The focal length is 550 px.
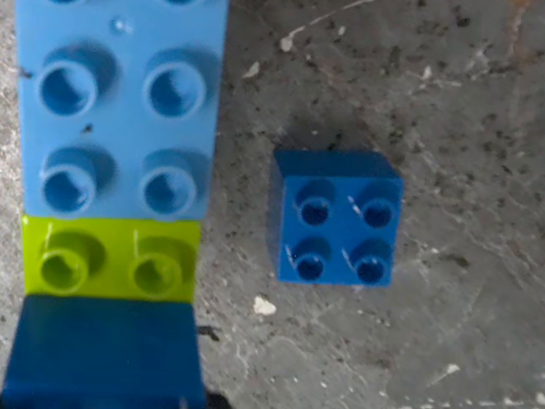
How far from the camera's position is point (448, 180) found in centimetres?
19.0

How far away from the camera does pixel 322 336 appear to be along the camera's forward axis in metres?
0.209

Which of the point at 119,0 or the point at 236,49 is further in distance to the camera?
the point at 236,49

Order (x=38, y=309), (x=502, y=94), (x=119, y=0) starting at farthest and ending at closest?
(x=502, y=94) > (x=38, y=309) > (x=119, y=0)

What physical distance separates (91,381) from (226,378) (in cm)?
12.7

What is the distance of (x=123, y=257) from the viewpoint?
0.328ft

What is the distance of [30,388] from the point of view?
0.085 meters

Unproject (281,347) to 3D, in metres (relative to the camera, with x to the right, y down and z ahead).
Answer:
(0.000, 0.044, 0.209)

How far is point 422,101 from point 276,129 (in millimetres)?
42

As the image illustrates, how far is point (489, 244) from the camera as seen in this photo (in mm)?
202

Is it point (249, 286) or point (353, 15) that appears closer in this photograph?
point (353, 15)

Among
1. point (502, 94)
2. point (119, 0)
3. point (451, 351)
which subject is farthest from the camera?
point (451, 351)

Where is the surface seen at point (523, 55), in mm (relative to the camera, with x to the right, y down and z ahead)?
(67, -40, 177)

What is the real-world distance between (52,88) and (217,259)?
0.383 ft

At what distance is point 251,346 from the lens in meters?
0.207

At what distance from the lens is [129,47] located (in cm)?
7.9

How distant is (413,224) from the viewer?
195mm

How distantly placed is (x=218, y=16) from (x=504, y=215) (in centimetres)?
14.2

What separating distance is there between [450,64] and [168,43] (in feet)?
0.377

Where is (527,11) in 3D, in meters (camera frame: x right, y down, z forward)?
(0.067, -0.051, 0.171)

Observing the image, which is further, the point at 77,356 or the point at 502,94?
the point at 502,94

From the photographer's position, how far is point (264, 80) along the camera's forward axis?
16.8cm

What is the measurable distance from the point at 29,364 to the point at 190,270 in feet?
0.104
